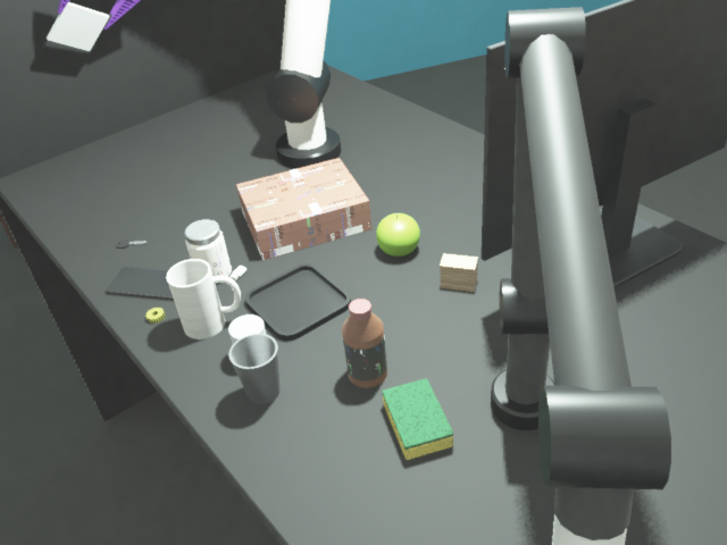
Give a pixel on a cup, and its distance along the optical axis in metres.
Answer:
[259,377], 0.992 metres

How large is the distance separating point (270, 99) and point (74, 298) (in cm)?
83.5

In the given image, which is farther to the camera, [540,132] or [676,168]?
[676,168]

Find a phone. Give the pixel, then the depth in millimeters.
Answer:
(141,283), 1269 millimeters

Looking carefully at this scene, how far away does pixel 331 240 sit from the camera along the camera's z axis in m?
1.332

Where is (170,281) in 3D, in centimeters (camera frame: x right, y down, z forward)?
(-30.3, 1.3, 112.0)

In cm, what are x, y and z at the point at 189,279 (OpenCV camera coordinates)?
(-28.3, 1.2, 115.7)

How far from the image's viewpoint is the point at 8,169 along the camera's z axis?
1.627m

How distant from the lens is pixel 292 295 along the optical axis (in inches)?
47.88

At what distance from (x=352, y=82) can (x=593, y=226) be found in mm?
1386

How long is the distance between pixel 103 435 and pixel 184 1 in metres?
1.247

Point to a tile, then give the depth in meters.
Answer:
(77, 26), 1.482 meters

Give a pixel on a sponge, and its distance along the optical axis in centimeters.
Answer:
(417,419), 95.7 centimeters

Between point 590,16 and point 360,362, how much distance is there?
0.558 meters

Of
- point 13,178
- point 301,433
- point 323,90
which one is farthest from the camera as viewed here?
point 13,178

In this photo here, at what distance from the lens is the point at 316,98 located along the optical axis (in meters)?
1.435

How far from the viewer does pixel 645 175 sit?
1.188 m

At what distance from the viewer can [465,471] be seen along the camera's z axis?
36.30 inches

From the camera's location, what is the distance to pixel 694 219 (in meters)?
2.670

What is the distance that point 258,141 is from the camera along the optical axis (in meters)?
1.657

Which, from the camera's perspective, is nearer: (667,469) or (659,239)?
(667,469)
